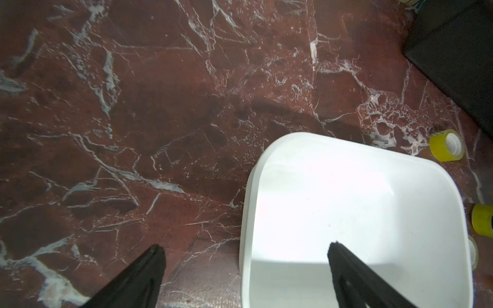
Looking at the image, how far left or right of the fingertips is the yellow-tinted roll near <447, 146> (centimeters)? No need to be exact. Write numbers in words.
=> right by thirty-two centimetres
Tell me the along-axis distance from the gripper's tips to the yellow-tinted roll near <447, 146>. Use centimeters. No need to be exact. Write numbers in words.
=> nineteen centimetres
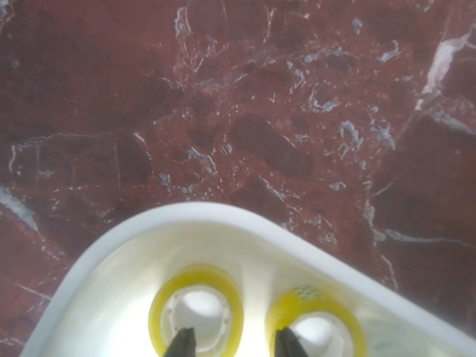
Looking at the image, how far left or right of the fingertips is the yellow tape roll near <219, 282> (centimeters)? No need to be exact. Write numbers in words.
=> left by one centimetre
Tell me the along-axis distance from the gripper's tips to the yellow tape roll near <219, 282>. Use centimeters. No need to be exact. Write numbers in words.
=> four centimetres
